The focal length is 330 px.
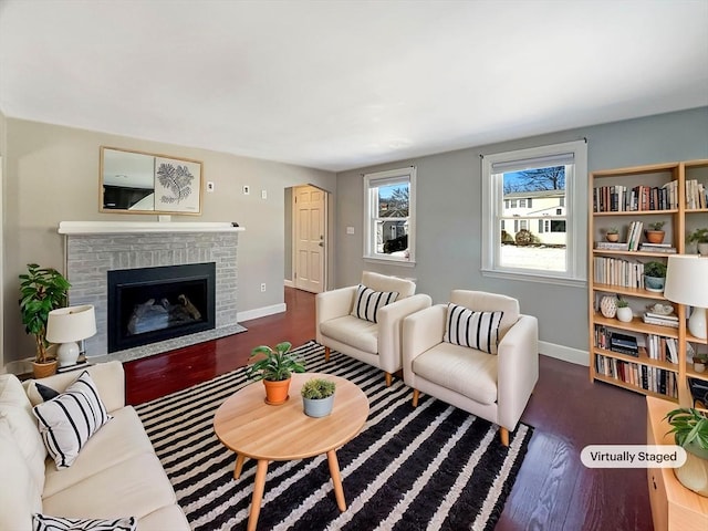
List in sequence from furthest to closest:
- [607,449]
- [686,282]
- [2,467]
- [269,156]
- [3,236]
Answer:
[269,156], [3,236], [607,449], [686,282], [2,467]

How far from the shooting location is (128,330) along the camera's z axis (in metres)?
3.69

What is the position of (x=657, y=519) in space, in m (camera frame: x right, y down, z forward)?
(1.26, 1.05, 1.36)

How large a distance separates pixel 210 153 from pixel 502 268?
3.92 meters

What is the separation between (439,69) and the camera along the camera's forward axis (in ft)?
6.79

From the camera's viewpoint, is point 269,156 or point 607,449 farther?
point 269,156

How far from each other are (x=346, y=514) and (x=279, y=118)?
2.96 meters

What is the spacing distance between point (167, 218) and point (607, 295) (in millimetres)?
4741

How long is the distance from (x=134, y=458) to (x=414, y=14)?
7.76ft

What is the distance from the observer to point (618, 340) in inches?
112

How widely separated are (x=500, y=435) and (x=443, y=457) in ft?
1.50

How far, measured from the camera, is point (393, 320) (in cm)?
266

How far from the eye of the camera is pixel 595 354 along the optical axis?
2939 millimetres

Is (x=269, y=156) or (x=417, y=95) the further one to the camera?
(x=269, y=156)

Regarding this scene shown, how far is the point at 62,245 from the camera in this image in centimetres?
328

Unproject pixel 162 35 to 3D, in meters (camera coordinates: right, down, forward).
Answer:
(-1.01, -1.20, 1.72)

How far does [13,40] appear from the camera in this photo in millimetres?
1763

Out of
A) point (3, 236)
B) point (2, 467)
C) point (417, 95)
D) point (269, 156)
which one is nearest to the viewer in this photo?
point (2, 467)

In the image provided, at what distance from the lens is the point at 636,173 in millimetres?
2873

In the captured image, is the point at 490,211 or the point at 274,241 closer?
the point at 490,211

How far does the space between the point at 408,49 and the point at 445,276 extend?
2992 mm

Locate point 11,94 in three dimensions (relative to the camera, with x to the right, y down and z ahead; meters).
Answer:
(-2.59, -1.29, 2.47)

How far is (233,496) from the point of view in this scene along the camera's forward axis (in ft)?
5.39
